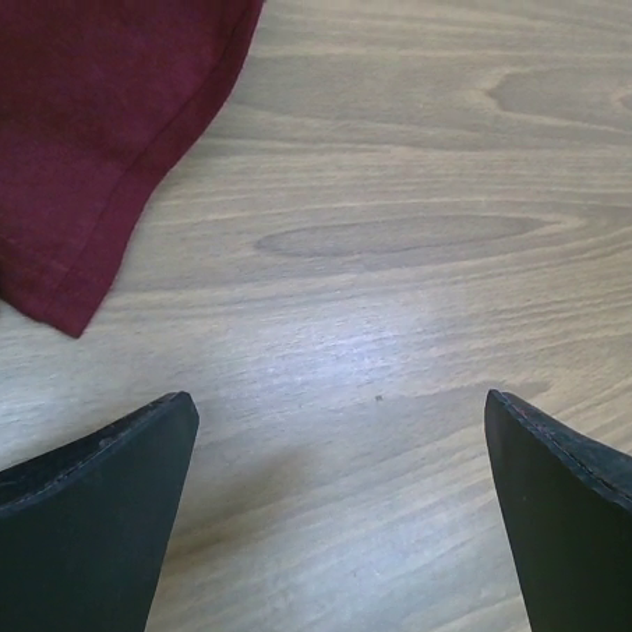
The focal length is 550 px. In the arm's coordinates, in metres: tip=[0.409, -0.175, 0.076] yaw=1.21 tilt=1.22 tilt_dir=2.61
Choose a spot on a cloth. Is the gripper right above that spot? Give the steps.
Cloth: pixel (67, 103)
Going straight down, the gripper lands at: (279, 427)
Offset right in the picture ≈ -0.078 m
Offset up in the picture ≈ 0.079 m
Picture right, in the arm's axes = (cos(yaw), sin(yaw)) = (cos(1.21), sin(1.21)) = (0.353, 0.936)
Picture up, in the arm's axes = (-sin(yaw), cos(yaw)) = (-0.936, 0.353)
Move = offset right * picture right + offset up * picture up = -0.078 * (0.353, 0.936) + 0.079 * (-0.936, 0.353) = (-0.101, -0.045) m
Goal = tip + move = (0.409, -0.175) + (-0.101, -0.045) = (0.308, -0.220) m
Length of the move = sqrt((-0.101)^2 + (-0.045)^2) = 0.111 m
Lined up (within 0.02 m)? 0.111 >= 0.02, so no
